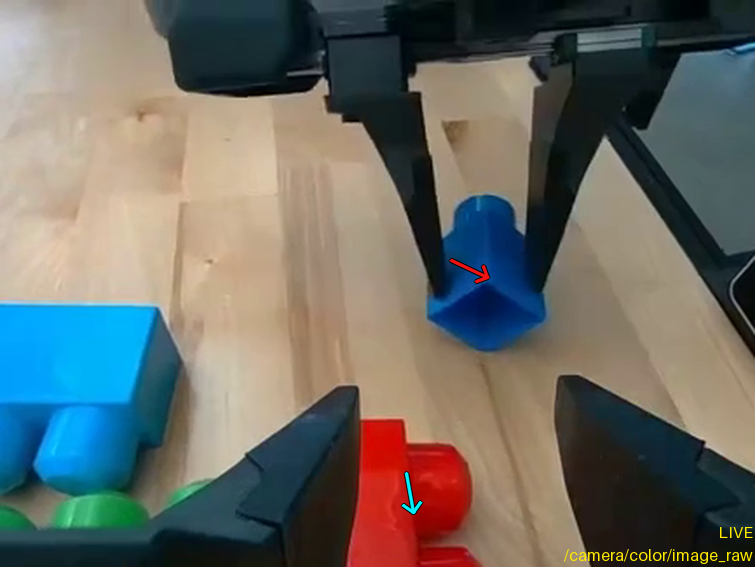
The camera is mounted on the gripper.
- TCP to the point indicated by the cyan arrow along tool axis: 3.3 cm
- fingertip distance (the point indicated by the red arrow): 9.8 cm
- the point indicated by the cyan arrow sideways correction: Left 0.4 cm
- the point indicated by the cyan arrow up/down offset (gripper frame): Down 4.9 cm
